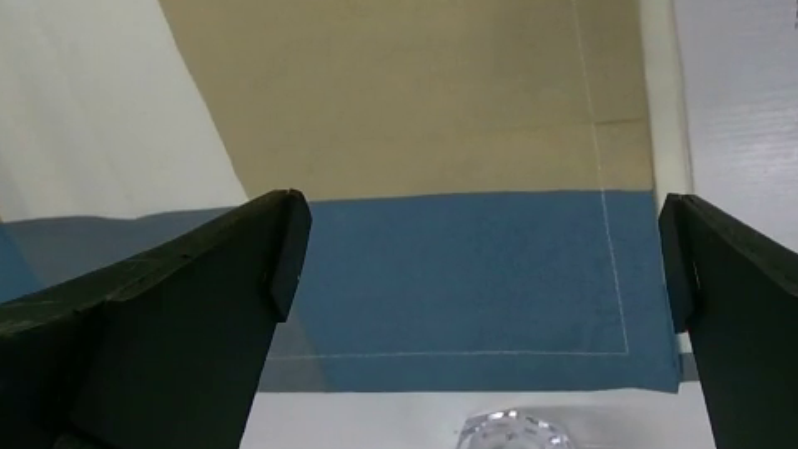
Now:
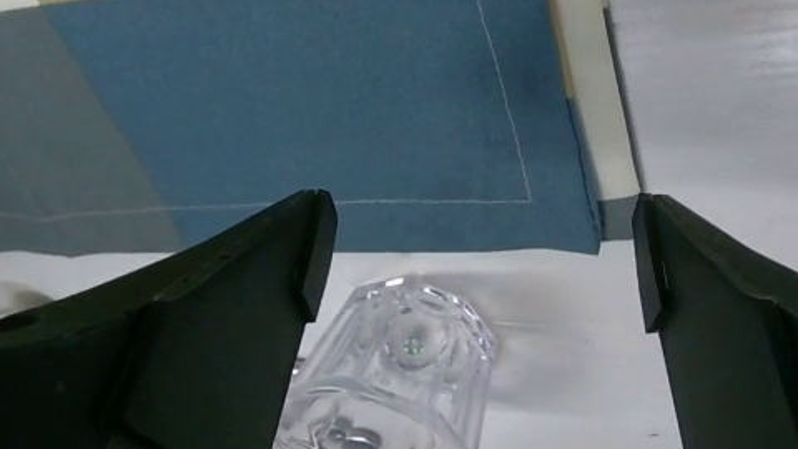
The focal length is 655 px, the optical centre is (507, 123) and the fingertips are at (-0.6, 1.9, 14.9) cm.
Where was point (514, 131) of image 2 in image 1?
[620, 305]
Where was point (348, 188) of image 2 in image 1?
[478, 342]
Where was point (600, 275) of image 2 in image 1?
[677, 409]
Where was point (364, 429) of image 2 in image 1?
out of view
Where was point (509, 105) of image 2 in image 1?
[619, 288]
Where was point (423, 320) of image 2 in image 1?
[525, 445]
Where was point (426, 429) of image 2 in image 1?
out of view
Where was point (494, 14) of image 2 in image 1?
[617, 229]
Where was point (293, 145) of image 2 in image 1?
[438, 310]
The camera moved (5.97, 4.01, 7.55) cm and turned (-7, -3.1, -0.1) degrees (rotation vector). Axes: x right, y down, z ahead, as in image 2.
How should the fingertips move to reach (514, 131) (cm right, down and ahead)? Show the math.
Same point in image 1: (620, 305)
Lens distortion: small
Without the rotation = (620, 305) rotated by (7, 3.1, 0.1) degrees = (653, 223)
Parallax in x = 653 − 514 = 139 px
Pixels from centre = 653 − 507 = 146 px
Depth = (focal length × move right − pixels from centre × move ahead) ÷ parallax = (655 × 5.97 − 146 × 7.55) ÷ 139 = (3910.35 − 1102.3) ÷ 139 = 2808.05 ÷ 139 = 20.2 cm
Right of the camera = (x − centre x) × depth ÷ focal length = (514 − 507) × 20.2 ÷ 655 = 0.2 cm
Down from the camera = (y − centre y) × depth ÷ focal length = (131 − 123) × 20.2 ÷ 655 = 0.2 cm
From the fingertips = (right, down, depth) − fingertips = (0.2, 0.2, 20.2) − (-0.6, 1.9, 14.9) = (0.8, -1.7, 5.3) cm
Between the fingers? no
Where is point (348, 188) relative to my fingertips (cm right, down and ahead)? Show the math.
Same point in image 1: (478, 342)
Lens distortion: small
Without the rotation = (478, 342) rotated by (7, 3.1, 0.1) degrees = (514, 256)
Parallax in x = 514 − 348 = 166 px
Pixels from centre = 514 − 507 = 7 px
Depth = (focal length × move right − pixels from centre × move ahead) ÷ parallax = (655 × 5.97 − 7 × 7.55) ÷ 166 = (3910.35 − 52.85) ÷ 166 = 3857.5 ÷ 166 = 23.2 cm
Right of the camera = (x − centre x) × depth ÷ focal length = (348 − 507) × 23.2 ÷ 655 = -5.6 cm
Down from the camera = (y − centre y) × depth ÷ focal length = (188 − 123) × 23.2 ÷ 655 = 2.3 cm
From the fingertips = (right, down, depth) − fingertips = (-5.6, 2.3, 23.2) − (-0.6, 1.9, 14.9) = (-5.0, 0.4, 8.3) cm
Between the fingers? no
